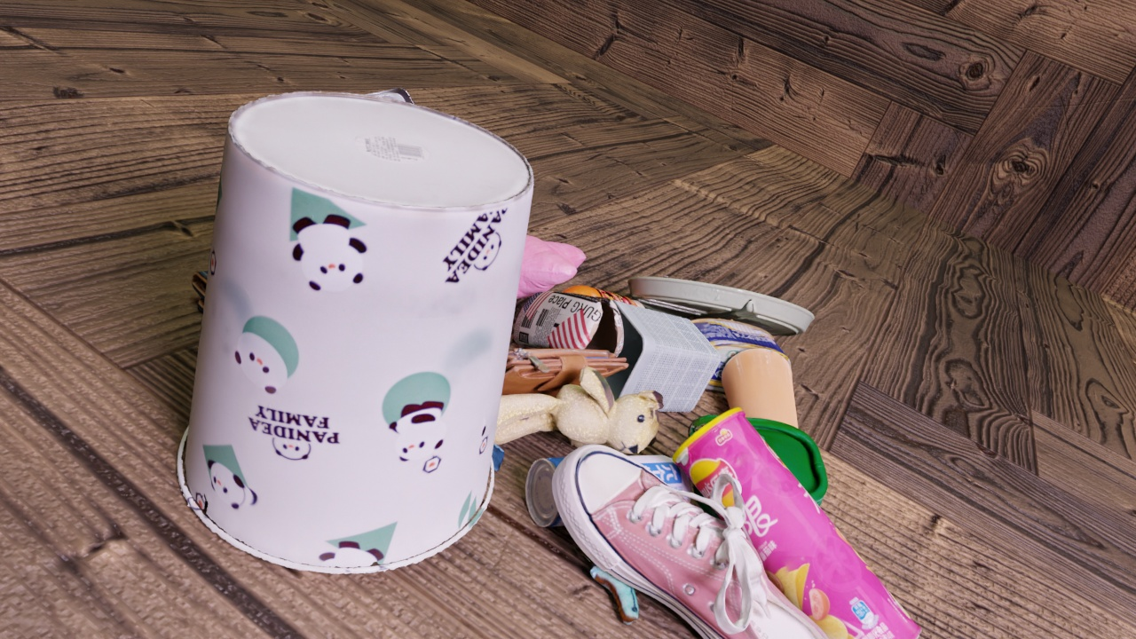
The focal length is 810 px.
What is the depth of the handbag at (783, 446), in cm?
75.5
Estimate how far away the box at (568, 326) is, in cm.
82.8
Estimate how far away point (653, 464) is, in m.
0.64
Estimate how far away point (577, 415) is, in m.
0.67
